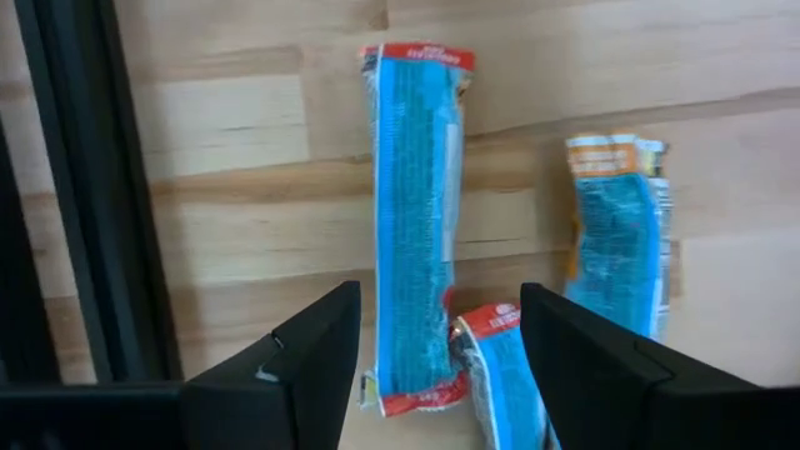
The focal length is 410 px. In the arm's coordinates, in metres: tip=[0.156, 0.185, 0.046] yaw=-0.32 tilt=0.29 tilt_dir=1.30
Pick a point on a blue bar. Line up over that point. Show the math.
Blue bar: at (413, 225)
Where the gripper would land: (436, 284)
Offset right in the image ~ -0.008 m
Offset up in the image ~ 0.020 m
Image right, in the arm's axes = (cos(yaw), sin(yaw)) = (cos(-0.32), sin(-0.32)) = (0.949, -0.315)
Image up, in the arm's axes = (-sin(yaw), cos(yaw)) = (0.315, 0.949)
Move = offset right * image right + offset up * image up = -0.008 * (0.949, -0.315) + 0.020 * (0.315, 0.949) = (-0.001, 0.022) m
Goal = tip + move = (0.156, 0.185) + (-0.001, 0.022) = (0.155, 0.207) m
Length of the move = sqrt((-0.001)**2 + 0.022**2) = 0.022 m
Lined up already (within 0.02 m)? 0.022 >= 0.02, so no
